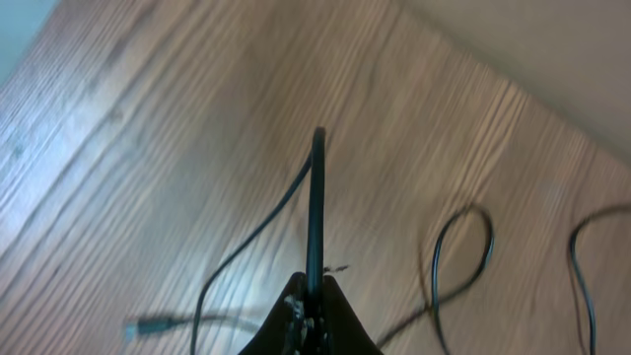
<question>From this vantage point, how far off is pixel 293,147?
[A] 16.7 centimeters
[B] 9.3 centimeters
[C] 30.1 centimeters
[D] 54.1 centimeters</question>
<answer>C</answer>
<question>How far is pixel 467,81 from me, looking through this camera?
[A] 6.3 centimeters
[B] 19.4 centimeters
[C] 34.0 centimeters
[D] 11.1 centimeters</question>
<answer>C</answer>
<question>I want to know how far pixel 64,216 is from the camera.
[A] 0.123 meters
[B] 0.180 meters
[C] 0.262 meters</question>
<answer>C</answer>
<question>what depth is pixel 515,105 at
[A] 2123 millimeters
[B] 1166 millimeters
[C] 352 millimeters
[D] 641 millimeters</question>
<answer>C</answer>
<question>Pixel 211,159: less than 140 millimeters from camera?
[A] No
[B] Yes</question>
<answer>A</answer>
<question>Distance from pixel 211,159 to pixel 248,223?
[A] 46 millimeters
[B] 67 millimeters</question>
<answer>B</answer>
